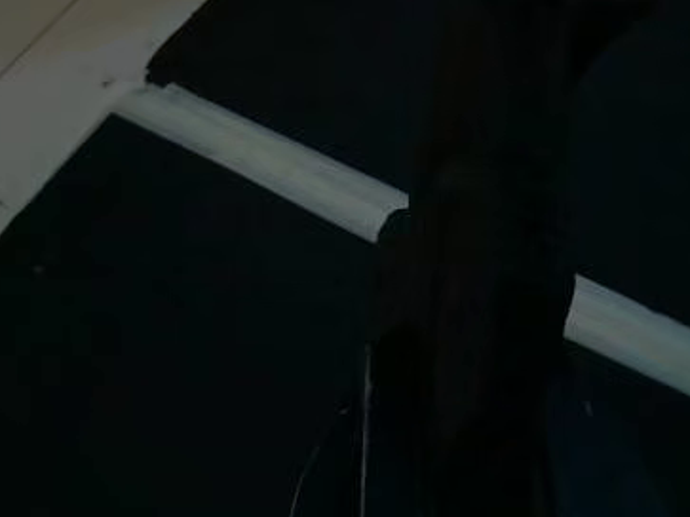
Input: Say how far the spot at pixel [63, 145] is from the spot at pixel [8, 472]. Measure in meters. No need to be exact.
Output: about 0.39 m
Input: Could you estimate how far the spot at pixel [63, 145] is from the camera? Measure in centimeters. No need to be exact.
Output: about 98 cm
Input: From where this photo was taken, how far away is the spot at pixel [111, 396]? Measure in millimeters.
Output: about 822 mm
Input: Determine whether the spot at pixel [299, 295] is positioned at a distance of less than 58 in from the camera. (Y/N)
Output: Y
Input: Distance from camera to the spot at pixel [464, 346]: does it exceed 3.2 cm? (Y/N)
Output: Y
